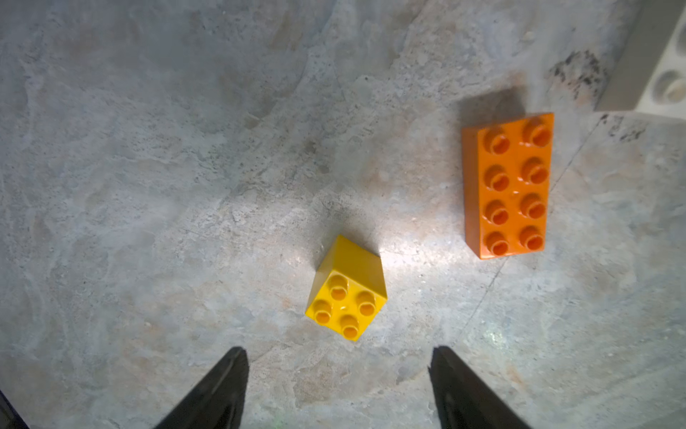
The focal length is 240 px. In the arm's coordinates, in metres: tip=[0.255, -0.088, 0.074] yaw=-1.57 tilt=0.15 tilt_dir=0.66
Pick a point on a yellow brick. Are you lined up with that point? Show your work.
Yellow brick: at (346, 301)
Going straight down, the gripper lands at: (344, 306)
Gap right in the picture ≈ 0.001 m
Gap up in the picture ≈ 0.003 m
Picture right, in the arm's axes = (cos(yaw), sin(yaw)) = (cos(-1.57), sin(-1.57)) = (0.001, -1.000)
Picture up, in the arm's axes = (-sin(yaw), cos(yaw)) = (1.000, 0.001)
Move = gap right × picture right + gap up × picture up = 0.001 × (0.001, -1.000) + 0.003 × (1.000, 0.001) = (0.003, -0.001) m
New position = tip + move = (0.255, -0.088) + (0.003, -0.001) = (0.258, -0.089) m
Distance to move = √(0.003² + (-0.001)²) = 0.003 m
Lined up (within 0.02 m)? 0.003 < 0.02, so yes
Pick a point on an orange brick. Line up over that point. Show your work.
Orange brick: at (506, 151)
Going straight down, the gripper lands at: (344, 306)
Gap right in the picture ≈ 0.070 m
Gap up in the picture ≈ 0.071 m
Picture right, in the arm's axes = (cos(yaw), sin(yaw)) = (cos(-1.57), sin(-1.57)) = (0.001, -1.000)
Picture up, in the arm's axes = (-sin(yaw), cos(yaw)) = (1.000, 0.001)
Move = gap right × picture right + gap up × picture up = 0.070 × (0.001, -1.000) + 0.071 × (1.000, 0.001) = (0.071, -0.070) m
New position = tip + move = (0.255, -0.088) + (0.071, -0.070) = (0.326, -0.158) m
Distance to move = √(0.071² + (-0.070)²) = 0.100 m
Lined up already (within 0.02 m)? 0.100 ≥ 0.02, so no
